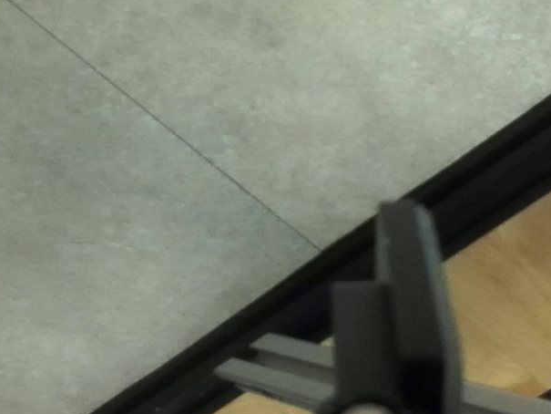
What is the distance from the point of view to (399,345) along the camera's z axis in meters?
0.114

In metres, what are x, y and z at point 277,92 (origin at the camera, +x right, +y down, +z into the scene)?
(0.001, -0.035, 0.300)

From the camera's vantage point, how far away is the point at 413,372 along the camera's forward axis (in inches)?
4.39

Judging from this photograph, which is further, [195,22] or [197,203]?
[197,203]

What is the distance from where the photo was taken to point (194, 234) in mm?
333

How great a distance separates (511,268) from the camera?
0.371m

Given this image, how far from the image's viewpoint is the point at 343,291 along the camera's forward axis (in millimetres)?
140

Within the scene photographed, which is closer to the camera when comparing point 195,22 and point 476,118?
point 195,22

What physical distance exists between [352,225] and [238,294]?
1.94 inches

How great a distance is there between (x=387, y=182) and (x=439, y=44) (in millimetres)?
54

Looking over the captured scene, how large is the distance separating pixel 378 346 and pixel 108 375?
0.854 feet

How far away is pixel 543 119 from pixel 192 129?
112mm

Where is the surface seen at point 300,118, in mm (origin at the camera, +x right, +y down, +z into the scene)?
(8, -28, 307)

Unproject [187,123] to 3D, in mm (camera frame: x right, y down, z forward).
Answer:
(-26, -25, 302)

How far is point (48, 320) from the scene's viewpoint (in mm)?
349

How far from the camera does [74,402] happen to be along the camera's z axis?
379 mm

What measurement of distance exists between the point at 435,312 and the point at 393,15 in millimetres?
181

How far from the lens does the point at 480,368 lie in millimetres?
407

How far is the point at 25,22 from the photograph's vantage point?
27.3 cm

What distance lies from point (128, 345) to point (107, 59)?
0.121 metres
